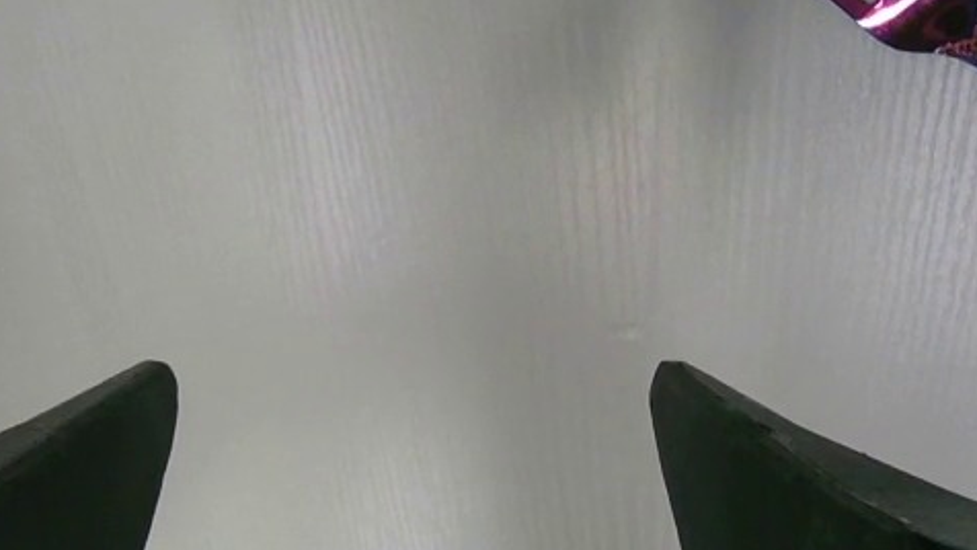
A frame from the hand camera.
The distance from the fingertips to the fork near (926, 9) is 15.6 centimeters.
